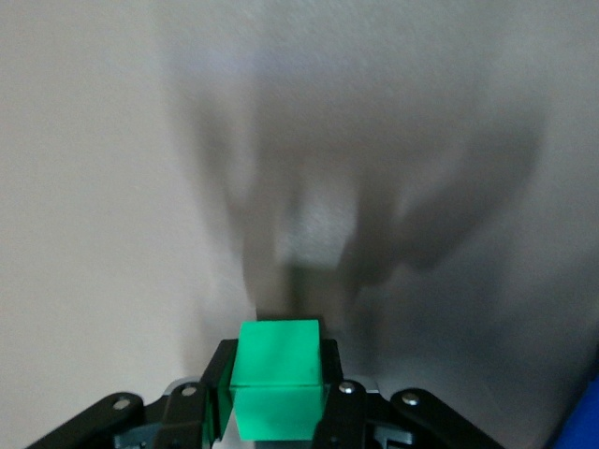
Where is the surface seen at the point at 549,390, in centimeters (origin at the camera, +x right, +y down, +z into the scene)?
(12.3, 8.1, 17.7)

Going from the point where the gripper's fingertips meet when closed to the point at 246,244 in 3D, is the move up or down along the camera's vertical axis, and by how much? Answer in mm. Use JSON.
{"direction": "up", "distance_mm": 51}

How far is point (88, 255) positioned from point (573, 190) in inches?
8.35

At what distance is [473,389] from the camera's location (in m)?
0.18

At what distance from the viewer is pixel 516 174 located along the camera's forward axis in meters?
0.14

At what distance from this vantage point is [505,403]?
0.18m

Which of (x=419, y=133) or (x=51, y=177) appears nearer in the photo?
(x=419, y=133)

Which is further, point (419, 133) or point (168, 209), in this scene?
point (168, 209)

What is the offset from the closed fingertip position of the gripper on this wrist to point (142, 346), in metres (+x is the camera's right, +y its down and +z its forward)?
(-0.077, 0.007, 0.035)

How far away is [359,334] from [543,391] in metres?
0.10

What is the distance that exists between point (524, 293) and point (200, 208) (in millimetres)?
145

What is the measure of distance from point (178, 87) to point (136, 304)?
11.2cm

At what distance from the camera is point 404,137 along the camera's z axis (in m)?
0.13

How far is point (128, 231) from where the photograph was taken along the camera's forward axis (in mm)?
167

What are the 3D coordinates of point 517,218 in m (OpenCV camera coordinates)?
(0.085, -0.003, 0.142)

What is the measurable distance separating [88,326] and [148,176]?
0.334ft

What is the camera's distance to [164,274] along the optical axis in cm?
17.5

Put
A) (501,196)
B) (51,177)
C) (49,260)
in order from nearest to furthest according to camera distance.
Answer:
(501,196) → (51,177) → (49,260)

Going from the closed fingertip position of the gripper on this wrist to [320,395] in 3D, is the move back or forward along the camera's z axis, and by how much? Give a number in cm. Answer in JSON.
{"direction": "back", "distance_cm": 3.2}

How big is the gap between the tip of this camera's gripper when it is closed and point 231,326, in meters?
0.03

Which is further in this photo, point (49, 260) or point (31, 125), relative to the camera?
point (49, 260)

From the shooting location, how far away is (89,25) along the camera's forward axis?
0.13m

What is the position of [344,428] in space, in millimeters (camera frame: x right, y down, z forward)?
(11, 50, 89)

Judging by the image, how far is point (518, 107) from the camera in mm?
125

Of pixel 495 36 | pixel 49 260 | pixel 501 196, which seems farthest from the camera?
pixel 49 260

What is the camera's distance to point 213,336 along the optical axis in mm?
189

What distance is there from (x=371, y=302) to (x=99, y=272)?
5.28 inches
